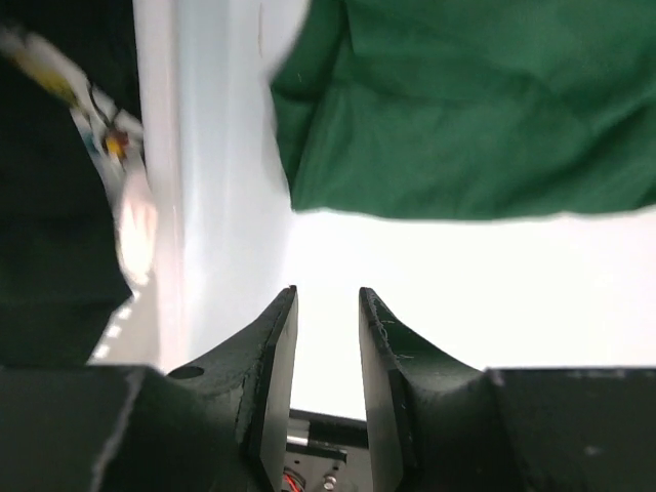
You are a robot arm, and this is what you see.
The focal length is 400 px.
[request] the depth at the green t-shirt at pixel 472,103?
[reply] 22.6 cm
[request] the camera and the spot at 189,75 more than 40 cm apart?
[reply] no
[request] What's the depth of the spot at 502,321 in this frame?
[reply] 31.3 cm
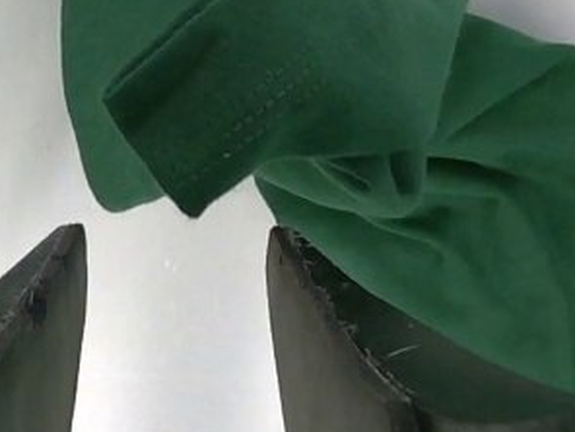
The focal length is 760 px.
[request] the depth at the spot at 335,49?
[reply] 14.1 cm
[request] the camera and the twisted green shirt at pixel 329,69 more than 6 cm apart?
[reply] yes
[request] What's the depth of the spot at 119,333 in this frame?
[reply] 33.1 cm
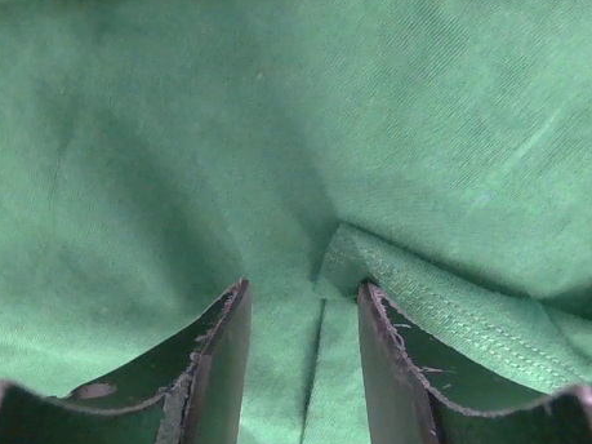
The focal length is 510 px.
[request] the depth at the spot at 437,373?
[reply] 8.3 cm
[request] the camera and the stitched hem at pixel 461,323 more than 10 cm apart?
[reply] yes
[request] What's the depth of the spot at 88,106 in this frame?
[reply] 12.5 cm
